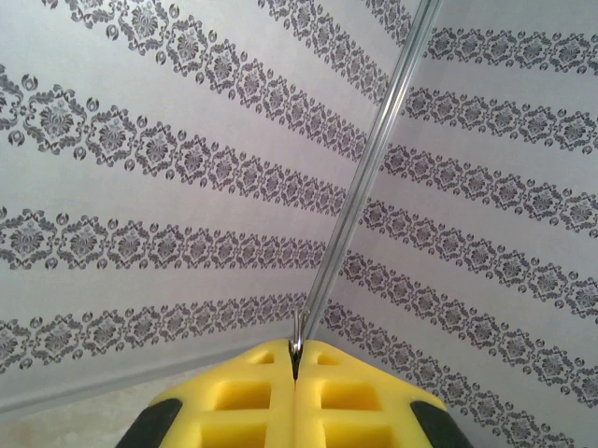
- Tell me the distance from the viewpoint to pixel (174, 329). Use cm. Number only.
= 61.2
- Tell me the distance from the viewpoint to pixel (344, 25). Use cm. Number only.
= 65.8
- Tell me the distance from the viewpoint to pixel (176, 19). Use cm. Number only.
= 43.5
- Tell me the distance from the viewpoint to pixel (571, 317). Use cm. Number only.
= 63.0
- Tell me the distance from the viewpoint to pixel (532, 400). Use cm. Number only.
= 65.3
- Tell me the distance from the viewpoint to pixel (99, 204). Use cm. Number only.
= 44.5
